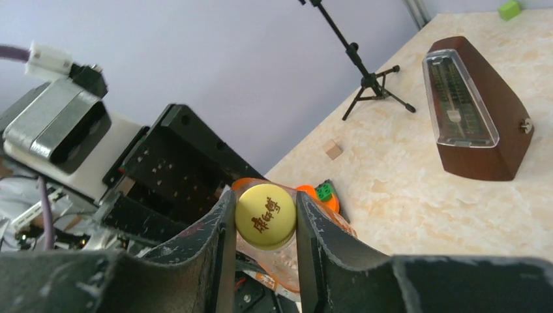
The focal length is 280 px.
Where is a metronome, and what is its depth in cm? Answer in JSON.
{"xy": [482, 127], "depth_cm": 35.3}
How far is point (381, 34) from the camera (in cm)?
80.4
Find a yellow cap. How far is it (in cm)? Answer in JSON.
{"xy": [259, 205], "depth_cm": 12.3}
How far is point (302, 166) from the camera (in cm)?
72.7
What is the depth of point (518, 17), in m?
0.559
